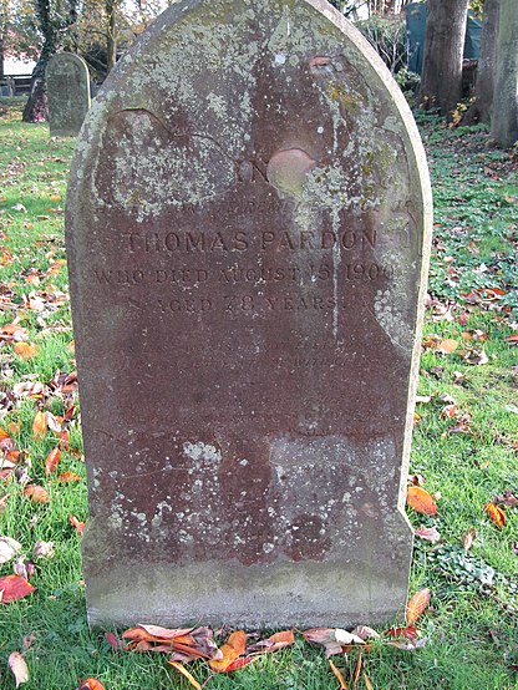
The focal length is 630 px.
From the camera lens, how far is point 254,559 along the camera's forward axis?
8.20 feet

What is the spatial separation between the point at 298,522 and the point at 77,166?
152cm

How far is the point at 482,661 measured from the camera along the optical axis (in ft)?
7.64

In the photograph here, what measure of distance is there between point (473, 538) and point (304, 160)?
6.30 feet

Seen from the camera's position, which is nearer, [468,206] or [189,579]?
[189,579]

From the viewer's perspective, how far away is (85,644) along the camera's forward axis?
7.97ft

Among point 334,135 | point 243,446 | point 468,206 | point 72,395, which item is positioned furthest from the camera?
point 468,206

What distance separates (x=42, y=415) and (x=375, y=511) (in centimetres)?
213

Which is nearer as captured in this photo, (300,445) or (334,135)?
(334,135)

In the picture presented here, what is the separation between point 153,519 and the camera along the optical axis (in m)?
2.43

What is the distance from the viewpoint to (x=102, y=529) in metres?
2.42

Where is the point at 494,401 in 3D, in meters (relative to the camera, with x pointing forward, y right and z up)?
(4.02, 1.49, -0.36)

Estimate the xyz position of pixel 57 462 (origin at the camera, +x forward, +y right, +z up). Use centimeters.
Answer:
(340, -108, -63)

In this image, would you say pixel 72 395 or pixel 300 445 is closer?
pixel 300 445

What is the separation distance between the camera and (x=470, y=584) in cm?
269

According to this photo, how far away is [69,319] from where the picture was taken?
513 cm

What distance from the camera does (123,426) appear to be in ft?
7.56

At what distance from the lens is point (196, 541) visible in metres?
2.47

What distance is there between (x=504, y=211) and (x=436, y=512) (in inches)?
252

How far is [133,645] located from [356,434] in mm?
1172

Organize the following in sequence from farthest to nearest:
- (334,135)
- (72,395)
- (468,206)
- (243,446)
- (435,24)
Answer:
(435,24) → (468,206) → (72,395) → (243,446) → (334,135)

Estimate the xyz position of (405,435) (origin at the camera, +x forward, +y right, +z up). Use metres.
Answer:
(2.34, 0.54, -0.33)

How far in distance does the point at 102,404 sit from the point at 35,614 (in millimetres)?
956
